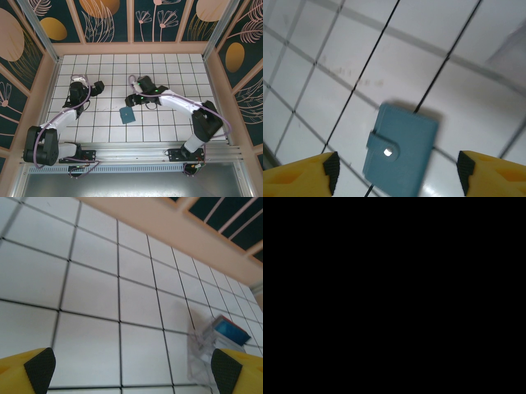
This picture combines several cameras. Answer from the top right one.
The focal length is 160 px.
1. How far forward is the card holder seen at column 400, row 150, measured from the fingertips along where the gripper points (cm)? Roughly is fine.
About 8 cm, forward only.
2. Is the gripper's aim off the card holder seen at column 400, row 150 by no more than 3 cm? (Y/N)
N
